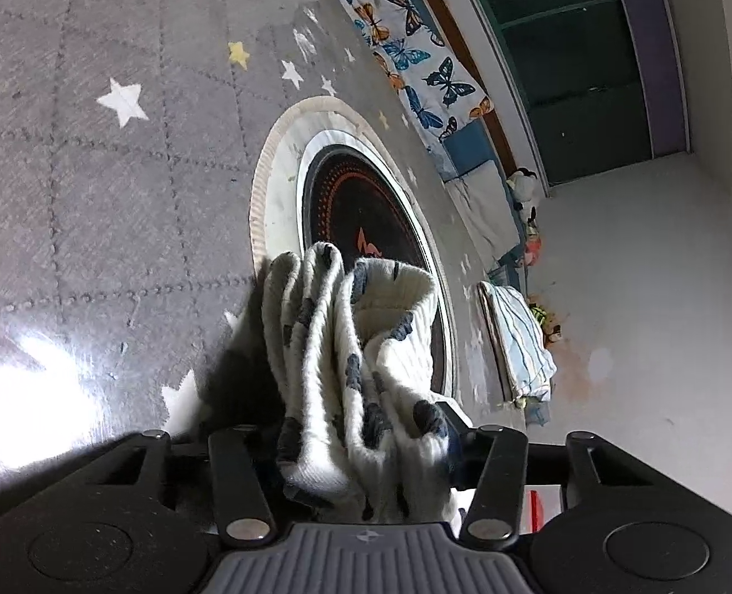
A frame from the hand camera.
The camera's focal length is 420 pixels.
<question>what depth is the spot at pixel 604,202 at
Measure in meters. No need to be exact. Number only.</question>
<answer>2.54</answer>
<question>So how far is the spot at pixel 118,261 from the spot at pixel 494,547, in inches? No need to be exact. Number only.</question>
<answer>5</answer>
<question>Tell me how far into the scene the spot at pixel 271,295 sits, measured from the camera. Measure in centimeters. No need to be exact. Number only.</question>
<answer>18</answer>
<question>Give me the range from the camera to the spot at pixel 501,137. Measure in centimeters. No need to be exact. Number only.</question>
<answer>220</answer>
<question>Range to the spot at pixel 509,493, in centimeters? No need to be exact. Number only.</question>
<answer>7</answer>
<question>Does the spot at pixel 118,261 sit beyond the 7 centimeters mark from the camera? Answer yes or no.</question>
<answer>yes</answer>
